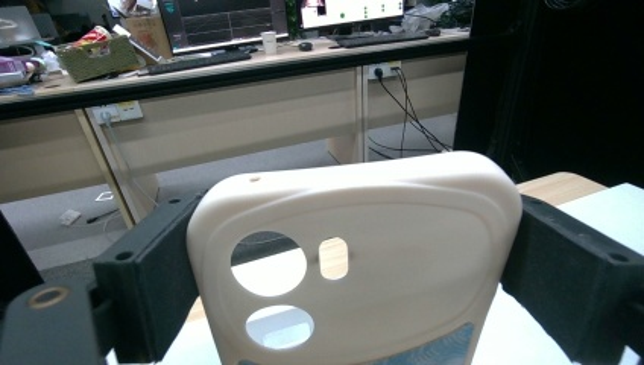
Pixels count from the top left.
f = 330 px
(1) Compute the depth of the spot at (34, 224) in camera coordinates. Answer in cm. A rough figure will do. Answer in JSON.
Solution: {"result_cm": 185}
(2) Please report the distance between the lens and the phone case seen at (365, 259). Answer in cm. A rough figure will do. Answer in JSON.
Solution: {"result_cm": 8}
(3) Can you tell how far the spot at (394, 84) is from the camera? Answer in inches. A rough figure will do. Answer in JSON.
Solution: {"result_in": 63}
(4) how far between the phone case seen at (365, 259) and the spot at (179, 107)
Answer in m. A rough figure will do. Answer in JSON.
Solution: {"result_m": 1.50}
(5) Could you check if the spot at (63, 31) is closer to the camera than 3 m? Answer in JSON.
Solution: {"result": false}
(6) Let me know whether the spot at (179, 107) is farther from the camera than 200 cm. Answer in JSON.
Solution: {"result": false}
